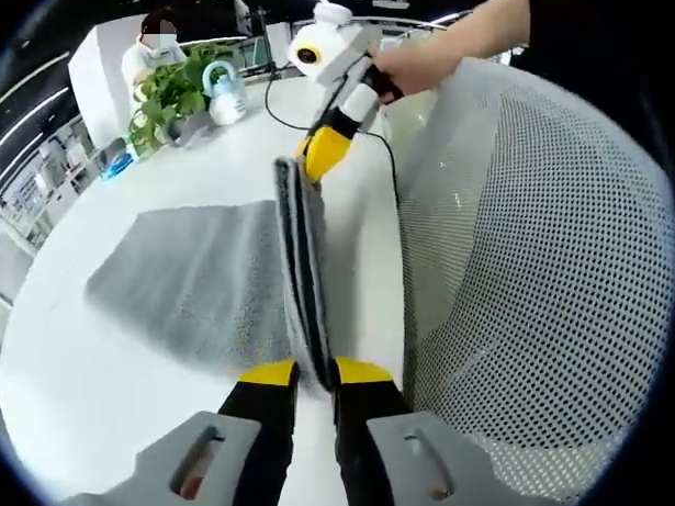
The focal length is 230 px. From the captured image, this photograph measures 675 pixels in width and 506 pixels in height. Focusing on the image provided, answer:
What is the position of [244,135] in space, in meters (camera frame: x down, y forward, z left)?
(-0.275, 0.461, 0.214)

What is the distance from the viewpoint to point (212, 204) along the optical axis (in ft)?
0.919

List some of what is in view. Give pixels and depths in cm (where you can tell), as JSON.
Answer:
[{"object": "white table", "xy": [69, 393]}, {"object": "potted plant", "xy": [173, 91], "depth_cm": 40.2}, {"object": "grey towel", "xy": [190, 283], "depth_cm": 18.7}]

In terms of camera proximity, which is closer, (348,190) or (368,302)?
(368,302)

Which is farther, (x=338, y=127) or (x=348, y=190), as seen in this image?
(x=348, y=190)

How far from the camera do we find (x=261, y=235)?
0.218 metres

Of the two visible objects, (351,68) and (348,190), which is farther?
(348,190)

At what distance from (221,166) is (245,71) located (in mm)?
1792

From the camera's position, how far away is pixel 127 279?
0.190m

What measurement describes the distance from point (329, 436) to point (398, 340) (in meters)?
0.084

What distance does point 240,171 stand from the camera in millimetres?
335

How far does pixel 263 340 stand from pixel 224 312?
4.3 cm

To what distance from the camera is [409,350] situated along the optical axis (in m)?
0.162

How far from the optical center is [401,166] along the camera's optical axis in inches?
11.99

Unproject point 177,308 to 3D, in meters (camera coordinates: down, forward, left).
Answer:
(0.051, 0.169, 0.144)

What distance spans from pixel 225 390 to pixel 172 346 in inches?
2.50

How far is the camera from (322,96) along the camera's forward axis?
68.7 centimetres

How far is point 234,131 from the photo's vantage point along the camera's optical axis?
19.63 inches
